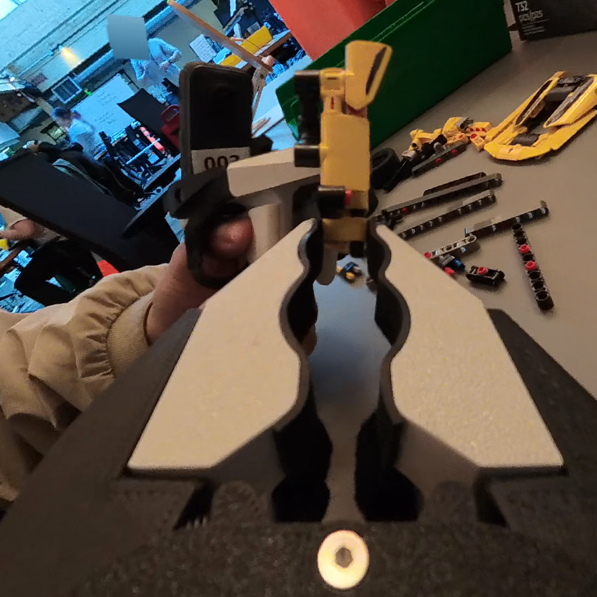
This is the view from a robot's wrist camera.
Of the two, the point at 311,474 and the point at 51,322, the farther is the point at 51,322.
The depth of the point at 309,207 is 21 centimetres.
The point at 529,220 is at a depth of 26 centimetres.
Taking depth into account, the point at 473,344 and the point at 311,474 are 17 centimetres apart.
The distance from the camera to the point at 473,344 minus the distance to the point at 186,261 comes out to -15 centimetres.
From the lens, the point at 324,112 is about 13 centimetres away.
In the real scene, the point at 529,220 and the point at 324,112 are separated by 19 centimetres, point to point.
